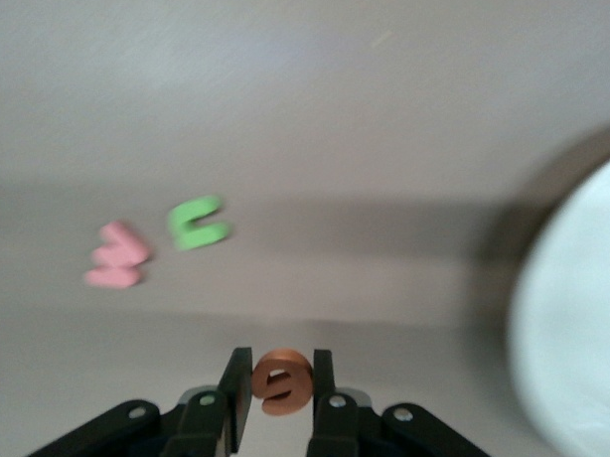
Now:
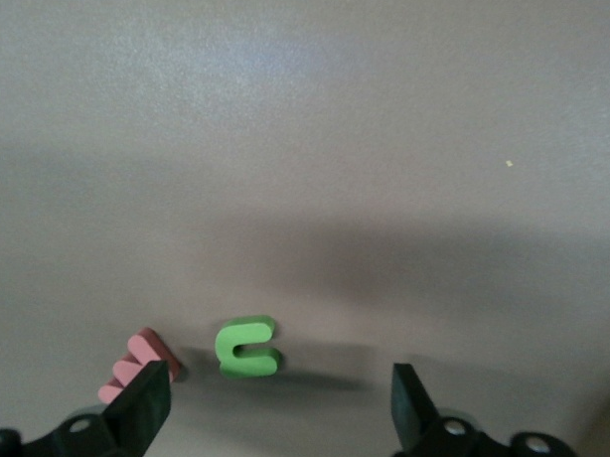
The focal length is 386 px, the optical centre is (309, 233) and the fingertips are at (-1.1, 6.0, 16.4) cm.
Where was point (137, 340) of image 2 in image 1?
[112, 229]
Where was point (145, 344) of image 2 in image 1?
[120, 231]
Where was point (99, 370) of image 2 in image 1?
[82, 257]
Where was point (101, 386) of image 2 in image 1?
[87, 272]
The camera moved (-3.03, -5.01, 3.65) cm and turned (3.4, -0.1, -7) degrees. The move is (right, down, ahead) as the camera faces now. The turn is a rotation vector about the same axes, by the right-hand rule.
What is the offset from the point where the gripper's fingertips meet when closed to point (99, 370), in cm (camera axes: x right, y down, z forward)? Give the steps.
In image 1: (82, 257)
Lens distortion: small
With the camera's turn undone = (82, 257) rotated by (-3.4, 0.1, 7) degrees = (80, 252)
Parallax in y = 252 - 370 = -118 px
Pixels from centre = 252 - 233 = 19 px
Depth = (focal length * move down - pixels from centre * move ahead) / parallax = (386 * (-5.01) - 19 * 3.65) / (-118) = (-1933.86 - 69.35) / (-118) = -2003.21 / (-118) = 17.0 cm
Right of the camera = (x - centre x) * depth / focal length = (99 - 309) * 17.0 / 386 = -9.2 cm
Down from the camera = (y - centre y) * depth / focal length = (370 - 233) * 17.0 / 386 = 6.0 cm
From the fingertips = (right, down, depth) - fingertips = (-9.2, 6.0, 17.0) - (-1.1, 6.0, 16.4) = (-8.1, 0.0, 0.6) cm
Is that point where the fingertips would close? no
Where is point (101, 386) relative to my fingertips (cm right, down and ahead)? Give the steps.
In image 1: (87, 272)
Lens distortion: small
With the camera's turn undone = (87, 272) rotated by (-3.4, 0.1, 7) degrees = (82, 268)
Parallax in y = 268 - 386 = -118 px
Pixels from centre = 268 - 233 = 35 px
Depth = (focal length * move down - pixels from centre * move ahead) / parallax = (386 * (-5.01) - 35 * 3.65) / (-118) = (-1933.86 - 127.75) / (-118) = -2061.61 / (-118) = 17.5 cm
Right of the camera ≈ -9.5 cm
Down from the camera ≈ 7.1 cm
From the fingertips = (right, down, depth) - fingertips = (-9.5, 7.1, 17.5) - (-1.1, 6.0, 16.4) = (-8.4, 1.1, 1.1) cm
Is that point where the fingertips would close? no
